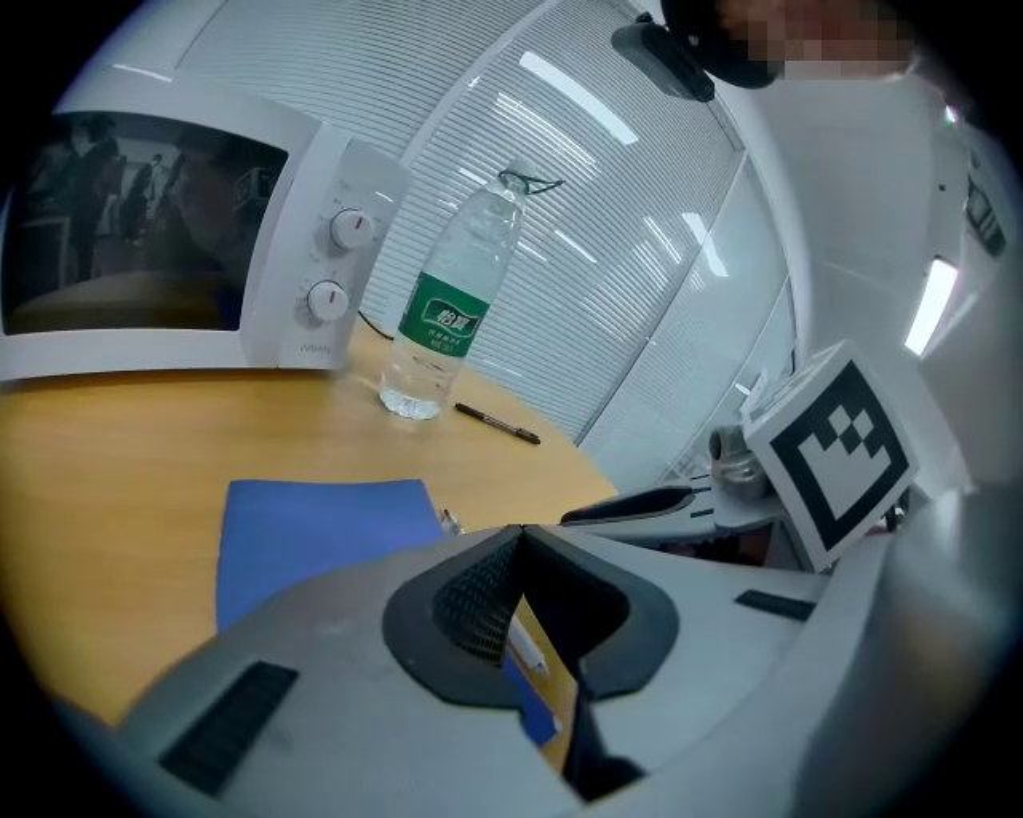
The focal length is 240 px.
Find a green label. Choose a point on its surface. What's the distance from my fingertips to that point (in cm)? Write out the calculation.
Where the fingertips would meet: pixel (530, 518), depth ≈ 11.0 cm
Green label: pixel (441, 317), depth ≈ 23.6 cm
Ahead = object depth - fingertip depth = 23.6 - 11.0 = 12.6 cm
Right of the fingertips ≈ -8.2 cm
Down from the fingertips ≈ -14.7 cm
Distance = sqrt(ahead^2 + right^2 + down^2) = sqrt(12.6^2 + (-8.2)^2 + (-14.7)^2) = 21.0 cm
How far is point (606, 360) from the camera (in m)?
0.973
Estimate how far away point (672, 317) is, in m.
0.956
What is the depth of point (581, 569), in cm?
6.6
